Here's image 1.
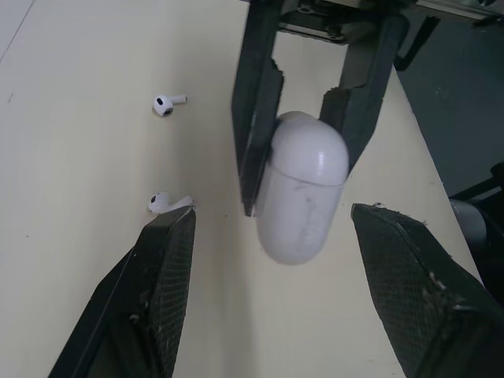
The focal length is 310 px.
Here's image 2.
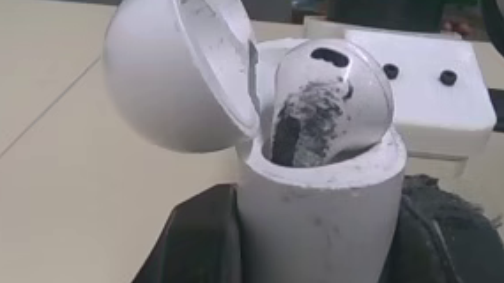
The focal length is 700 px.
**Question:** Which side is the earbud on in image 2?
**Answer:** Right.

